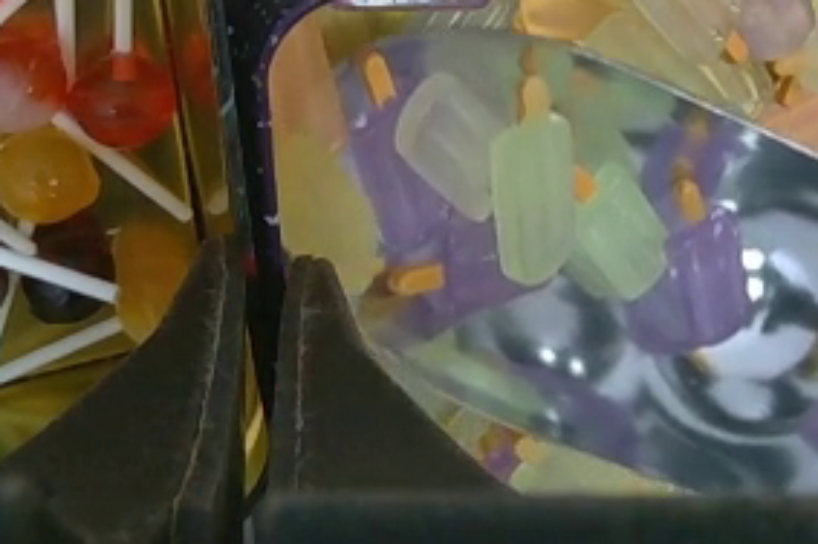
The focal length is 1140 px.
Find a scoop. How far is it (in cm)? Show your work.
Location: (620, 270)
Opposite edges: (552, 440), (698, 103)
Size in the image = √((698 − 552)² + (440 − 103)²) = 367 px
Actual size ≈ 5.9 cm
Depth = focal length × actual size / size in the image = 1140 × 5.9 / 367 = 18.3 cm
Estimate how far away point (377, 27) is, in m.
0.16
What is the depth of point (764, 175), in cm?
17.5
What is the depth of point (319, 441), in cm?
8.5
